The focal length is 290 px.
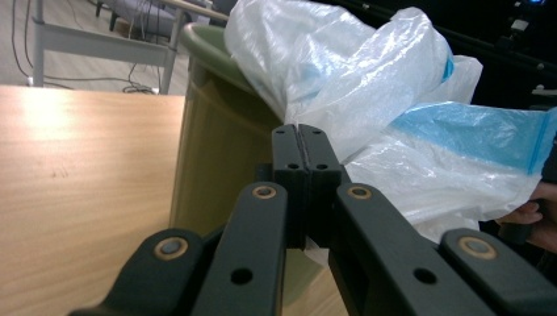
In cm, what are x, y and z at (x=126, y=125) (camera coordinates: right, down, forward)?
(-23.7, -5.0, 44.6)

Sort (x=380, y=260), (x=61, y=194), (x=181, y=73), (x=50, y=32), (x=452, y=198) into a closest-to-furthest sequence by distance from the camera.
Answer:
(x=380, y=260)
(x=452, y=198)
(x=61, y=194)
(x=50, y=32)
(x=181, y=73)

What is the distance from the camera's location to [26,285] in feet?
0.672

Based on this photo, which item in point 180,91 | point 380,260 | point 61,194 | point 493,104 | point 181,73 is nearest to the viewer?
point 380,260

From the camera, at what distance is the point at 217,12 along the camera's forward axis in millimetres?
1675

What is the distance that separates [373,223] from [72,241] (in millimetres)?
277

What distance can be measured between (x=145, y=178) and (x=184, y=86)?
2.437 m

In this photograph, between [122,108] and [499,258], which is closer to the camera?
[499,258]

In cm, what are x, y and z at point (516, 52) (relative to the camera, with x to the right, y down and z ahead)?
(83.8, -36.7, 98.5)

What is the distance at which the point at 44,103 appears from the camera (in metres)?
0.417

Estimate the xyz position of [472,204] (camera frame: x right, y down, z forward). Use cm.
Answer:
(10.7, 2.6, 15.5)

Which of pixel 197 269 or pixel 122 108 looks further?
pixel 122 108

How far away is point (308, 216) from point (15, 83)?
2149 millimetres

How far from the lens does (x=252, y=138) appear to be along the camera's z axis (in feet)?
0.555

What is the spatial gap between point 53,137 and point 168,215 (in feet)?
0.625

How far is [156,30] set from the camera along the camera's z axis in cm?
280.6

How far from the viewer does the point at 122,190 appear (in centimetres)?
32.2

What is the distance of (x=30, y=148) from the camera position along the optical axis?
1.072 ft

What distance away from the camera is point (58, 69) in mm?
1956

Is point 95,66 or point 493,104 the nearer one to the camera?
point 493,104

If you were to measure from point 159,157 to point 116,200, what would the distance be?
0.109m

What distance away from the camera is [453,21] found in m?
1.096

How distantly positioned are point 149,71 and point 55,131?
7.905 feet
